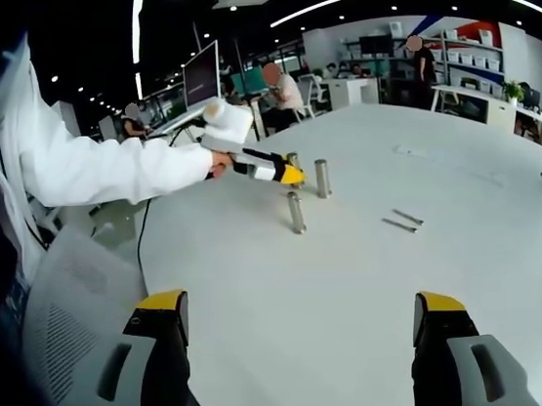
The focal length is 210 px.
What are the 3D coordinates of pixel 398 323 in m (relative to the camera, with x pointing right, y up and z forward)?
(0.119, -0.117, 0.146)

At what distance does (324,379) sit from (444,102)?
14.830ft

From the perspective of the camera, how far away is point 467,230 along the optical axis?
0.191m

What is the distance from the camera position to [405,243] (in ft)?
0.722

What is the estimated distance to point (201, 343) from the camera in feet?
0.600

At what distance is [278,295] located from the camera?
21.7 cm

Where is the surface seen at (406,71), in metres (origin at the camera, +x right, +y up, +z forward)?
(2.367, 2.398, 2.583)

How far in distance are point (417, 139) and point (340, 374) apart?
0.592 meters

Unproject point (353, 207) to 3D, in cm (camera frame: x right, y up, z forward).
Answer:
(12.7, -0.7, 30.7)

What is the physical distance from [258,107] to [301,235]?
2168mm

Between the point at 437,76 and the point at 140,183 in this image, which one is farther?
the point at 437,76

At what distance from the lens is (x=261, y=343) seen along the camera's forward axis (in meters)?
0.173

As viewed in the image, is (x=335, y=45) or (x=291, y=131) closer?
(x=291, y=131)

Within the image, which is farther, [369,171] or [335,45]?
[335,45]

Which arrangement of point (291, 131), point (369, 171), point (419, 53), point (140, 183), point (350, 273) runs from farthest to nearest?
point (419, 53) > point (291, 131) > point (369, 171) > point (140, 183) > point (350, 273)

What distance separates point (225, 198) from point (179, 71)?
5168 mm

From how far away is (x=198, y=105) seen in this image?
0.801 meters

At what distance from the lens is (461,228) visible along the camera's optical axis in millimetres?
199

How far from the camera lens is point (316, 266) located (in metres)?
0.236

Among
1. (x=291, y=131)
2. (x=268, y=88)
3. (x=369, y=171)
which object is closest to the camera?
(x=369, y=171)

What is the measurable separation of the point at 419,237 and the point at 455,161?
0.292 m

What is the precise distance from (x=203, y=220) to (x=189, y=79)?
0.783 metres

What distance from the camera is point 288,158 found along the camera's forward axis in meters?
0.352
